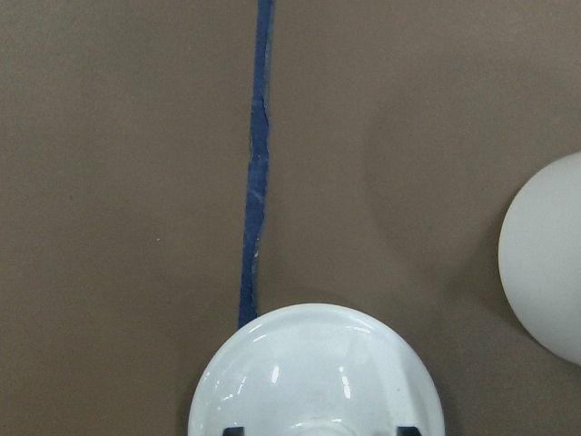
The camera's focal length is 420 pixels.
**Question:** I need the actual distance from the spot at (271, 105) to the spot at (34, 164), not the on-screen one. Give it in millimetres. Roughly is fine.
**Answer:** approx. 116 mm

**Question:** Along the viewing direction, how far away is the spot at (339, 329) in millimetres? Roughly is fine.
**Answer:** approx. 178 mm

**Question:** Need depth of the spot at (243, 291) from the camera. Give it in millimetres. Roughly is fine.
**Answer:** approx. 195 mm

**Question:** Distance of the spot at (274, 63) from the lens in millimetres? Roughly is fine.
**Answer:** approx. 201 mm

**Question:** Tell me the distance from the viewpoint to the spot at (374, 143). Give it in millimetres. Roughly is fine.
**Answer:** approx. 198 mm

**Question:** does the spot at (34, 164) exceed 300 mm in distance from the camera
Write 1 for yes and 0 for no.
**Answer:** 0

